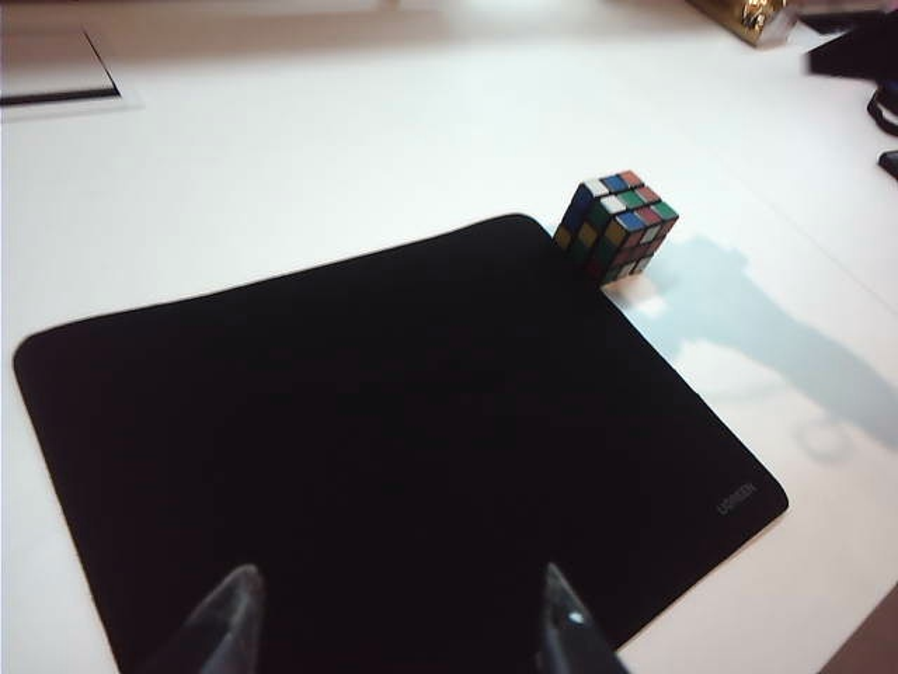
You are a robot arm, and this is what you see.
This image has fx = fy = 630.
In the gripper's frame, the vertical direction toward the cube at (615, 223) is down.
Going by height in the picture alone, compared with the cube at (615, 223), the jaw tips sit lower.
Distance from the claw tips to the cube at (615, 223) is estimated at 39.7 centimetres.
